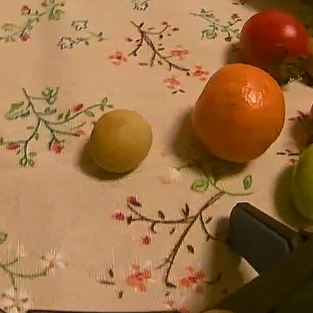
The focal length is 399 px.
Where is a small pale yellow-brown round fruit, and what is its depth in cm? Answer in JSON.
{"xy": [120, 141], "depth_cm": 15.6}
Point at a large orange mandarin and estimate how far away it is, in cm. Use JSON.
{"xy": [239, 113], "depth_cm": 14.8}
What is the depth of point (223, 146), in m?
0.153
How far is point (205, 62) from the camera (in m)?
0.215
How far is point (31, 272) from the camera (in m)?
0.136
